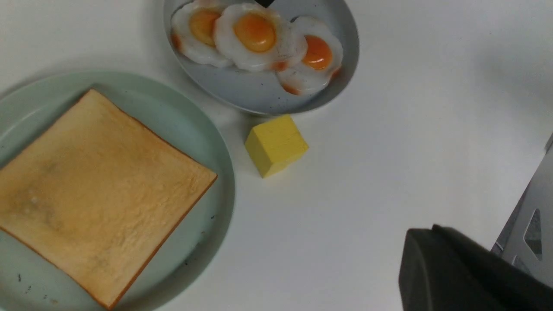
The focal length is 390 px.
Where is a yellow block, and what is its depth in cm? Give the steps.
Position in the image: (276, 144)
Opposite edges: (250, 158), (299, 130)
Size in the image = sqrt((299 - 250)^2 + (158 - 130)^2) = 56 px
Actual size: about 4.8 cm
Depth = focal length * actual size / size in the image = 390 * 4.8 / 56 = 33.4 cm
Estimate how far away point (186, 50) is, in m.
0.337
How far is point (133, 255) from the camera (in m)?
0.264
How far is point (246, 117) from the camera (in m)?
0.345
